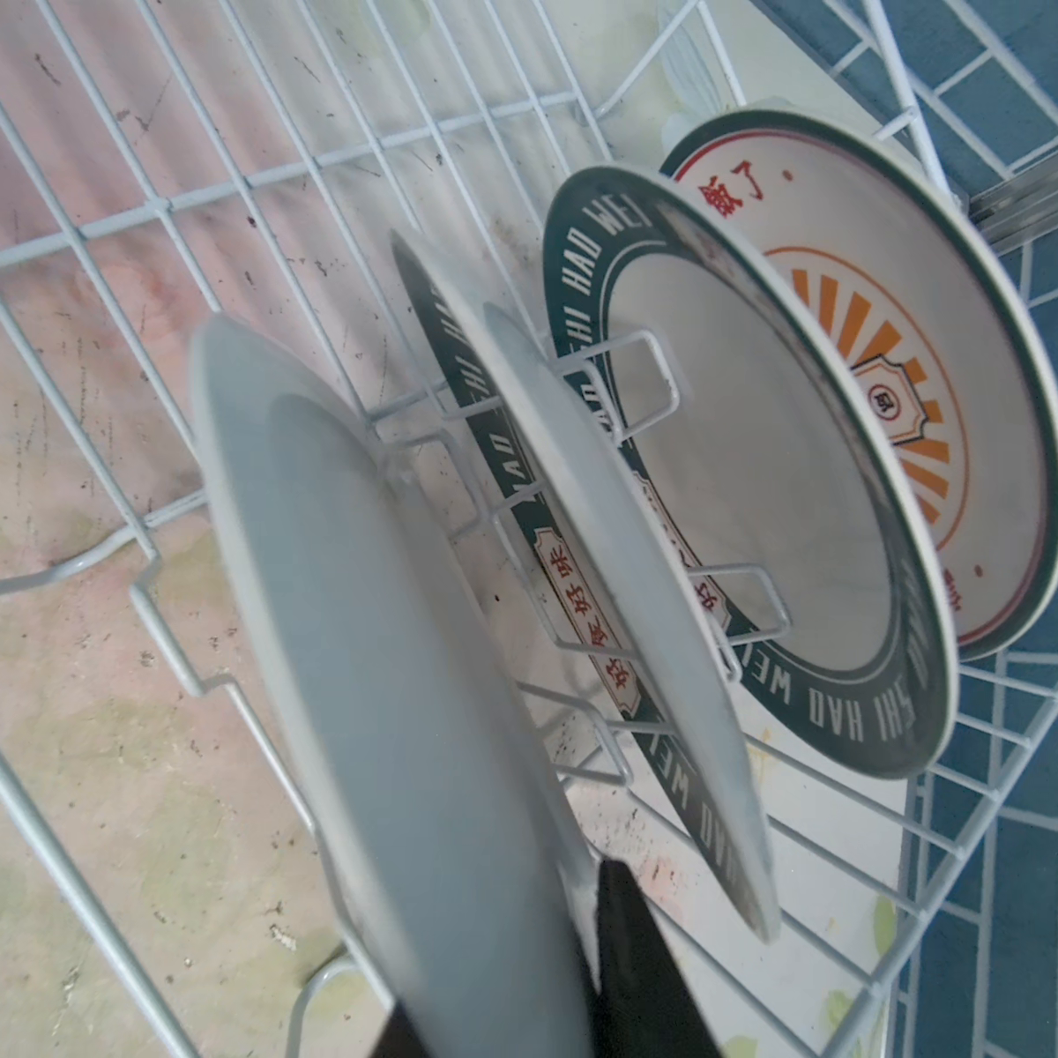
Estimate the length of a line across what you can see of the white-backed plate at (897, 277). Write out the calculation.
Actual size ≈ 12.8 cm
Edges: (765, 109), (1057, 583)
Size in pixels = √((1057 - 765)² + (583 - 109)²) = 557 px
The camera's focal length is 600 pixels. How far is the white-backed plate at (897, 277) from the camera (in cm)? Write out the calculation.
Depth = focal length × actual size / size in pixels = 600 × 12.8 / 557 = 13.8 cm
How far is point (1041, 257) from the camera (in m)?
0.45
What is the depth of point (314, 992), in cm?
20.7
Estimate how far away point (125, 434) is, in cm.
19.7
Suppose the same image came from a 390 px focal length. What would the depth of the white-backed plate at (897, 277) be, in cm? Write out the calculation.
Depth = focal length × actual size / size in pixels = 390 × 12.8 / 557 = 9.0 cm
